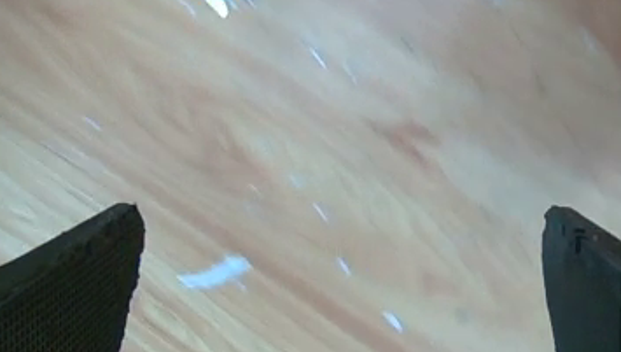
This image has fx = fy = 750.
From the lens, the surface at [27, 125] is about 306 millimeters away.
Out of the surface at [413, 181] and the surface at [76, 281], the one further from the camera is the surface at [413, 181].
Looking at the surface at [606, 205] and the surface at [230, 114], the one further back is the surface at [230, 114].
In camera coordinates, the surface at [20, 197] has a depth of 324 millimeters.
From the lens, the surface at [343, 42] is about 234 millimeters away.
